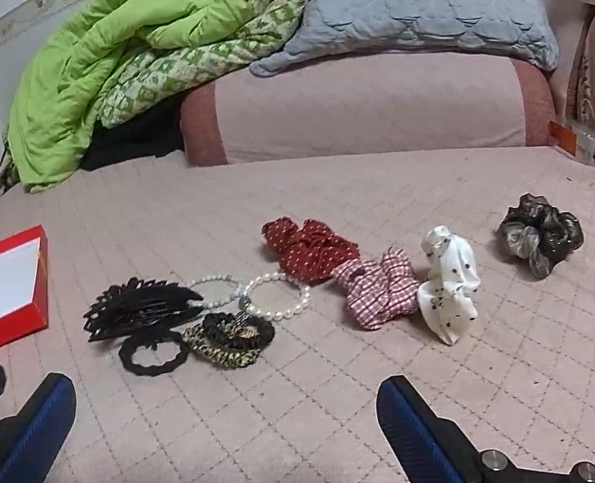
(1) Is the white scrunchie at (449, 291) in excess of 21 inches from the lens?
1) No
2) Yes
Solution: 1
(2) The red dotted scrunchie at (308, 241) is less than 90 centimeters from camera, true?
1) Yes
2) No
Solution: 1
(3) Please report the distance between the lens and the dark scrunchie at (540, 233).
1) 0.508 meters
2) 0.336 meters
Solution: 2
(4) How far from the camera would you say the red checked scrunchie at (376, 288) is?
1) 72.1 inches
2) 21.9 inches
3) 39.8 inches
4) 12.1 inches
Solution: 4
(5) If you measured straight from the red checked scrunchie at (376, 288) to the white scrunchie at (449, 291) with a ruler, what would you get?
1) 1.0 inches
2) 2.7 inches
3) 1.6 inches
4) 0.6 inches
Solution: 2
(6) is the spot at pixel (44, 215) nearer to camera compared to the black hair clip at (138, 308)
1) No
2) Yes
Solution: 1
